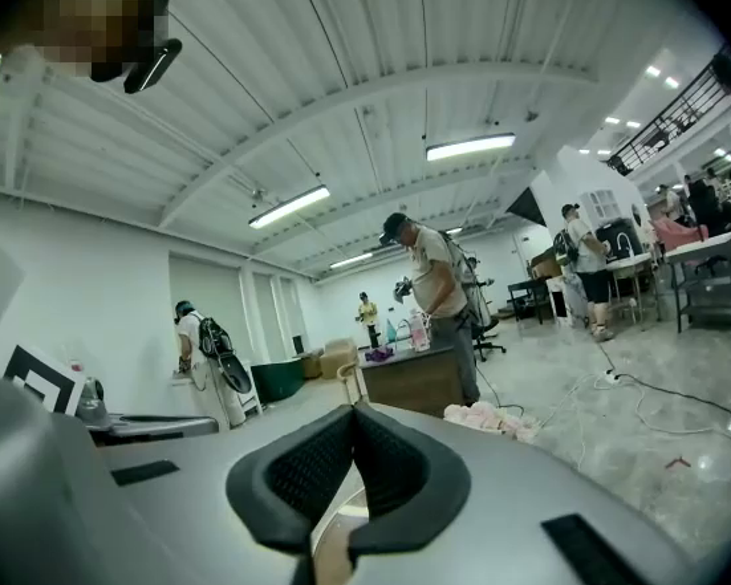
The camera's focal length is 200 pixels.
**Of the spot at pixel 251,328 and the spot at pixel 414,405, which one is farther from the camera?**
The spot at pixel 251,328.

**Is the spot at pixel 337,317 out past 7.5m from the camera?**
No.

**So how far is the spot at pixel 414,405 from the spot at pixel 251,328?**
3.36m.

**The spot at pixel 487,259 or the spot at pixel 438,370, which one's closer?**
The spot at pixel 438,370.

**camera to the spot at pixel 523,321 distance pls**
3.67m.

